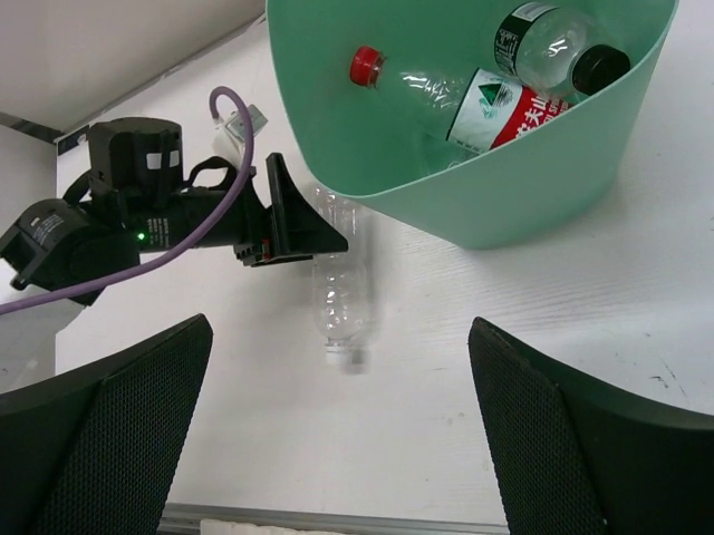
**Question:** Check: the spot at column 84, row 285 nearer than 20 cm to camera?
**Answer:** No

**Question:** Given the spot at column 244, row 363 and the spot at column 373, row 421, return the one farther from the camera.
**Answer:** The spot at column 244, row 363

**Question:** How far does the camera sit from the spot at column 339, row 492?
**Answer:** 51.7 cm

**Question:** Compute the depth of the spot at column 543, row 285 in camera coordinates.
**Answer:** 43.5 cm

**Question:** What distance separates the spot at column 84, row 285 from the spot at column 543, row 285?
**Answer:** 41.0 cm

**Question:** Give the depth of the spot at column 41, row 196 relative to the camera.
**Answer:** 90.2 cm

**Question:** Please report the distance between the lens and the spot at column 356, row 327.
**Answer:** 53.0 cm

